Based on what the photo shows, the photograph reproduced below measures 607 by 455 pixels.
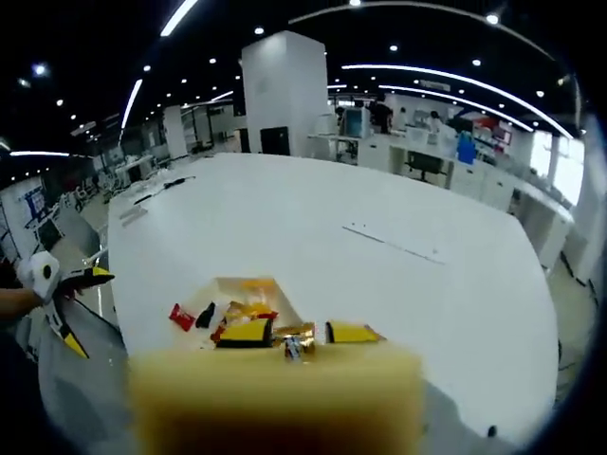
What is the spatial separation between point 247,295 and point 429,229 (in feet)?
1.652

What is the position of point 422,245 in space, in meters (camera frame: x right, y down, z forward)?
(0.309, 0.029, 0.433)

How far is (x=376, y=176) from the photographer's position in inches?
34.47

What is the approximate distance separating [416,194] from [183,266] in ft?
2.741

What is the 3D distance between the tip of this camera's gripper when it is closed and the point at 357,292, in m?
0.234

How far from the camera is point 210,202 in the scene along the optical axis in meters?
0.713

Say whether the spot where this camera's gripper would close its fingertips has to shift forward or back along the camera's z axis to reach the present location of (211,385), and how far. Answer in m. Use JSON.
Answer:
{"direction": "back", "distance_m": 0.081}

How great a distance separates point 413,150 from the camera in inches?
69.72

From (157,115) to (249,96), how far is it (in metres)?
3.472

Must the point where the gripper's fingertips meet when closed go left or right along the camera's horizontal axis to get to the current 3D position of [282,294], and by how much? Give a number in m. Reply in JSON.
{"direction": "left", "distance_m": 0.039}

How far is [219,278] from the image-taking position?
13.24 inches

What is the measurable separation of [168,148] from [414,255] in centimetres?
627.6

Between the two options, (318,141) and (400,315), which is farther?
(318,141)

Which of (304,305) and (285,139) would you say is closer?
(304,305)

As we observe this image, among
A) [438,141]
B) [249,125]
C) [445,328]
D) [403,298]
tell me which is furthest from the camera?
[249,125]

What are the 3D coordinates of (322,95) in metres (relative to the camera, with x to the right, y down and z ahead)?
(0.409, -2.398, 2.836)

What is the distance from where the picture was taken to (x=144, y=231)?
560 millimetres

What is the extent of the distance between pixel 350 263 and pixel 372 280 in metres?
0.061

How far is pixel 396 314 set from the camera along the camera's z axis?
0.943 ft

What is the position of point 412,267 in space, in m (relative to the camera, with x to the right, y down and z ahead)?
(0.241, 0.073, 0.374)

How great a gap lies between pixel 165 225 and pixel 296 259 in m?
0.498

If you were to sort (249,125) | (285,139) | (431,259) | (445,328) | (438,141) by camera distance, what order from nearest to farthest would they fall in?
(445,328)
(431,259)
(438,141)
(285,139)
(249,125)

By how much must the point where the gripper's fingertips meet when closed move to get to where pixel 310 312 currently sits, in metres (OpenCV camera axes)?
(0.007, 0.073, 0.181)

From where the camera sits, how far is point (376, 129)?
2993mm

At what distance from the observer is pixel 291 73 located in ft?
7.217

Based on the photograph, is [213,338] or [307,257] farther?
[307,257]

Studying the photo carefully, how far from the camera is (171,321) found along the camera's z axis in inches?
11.17
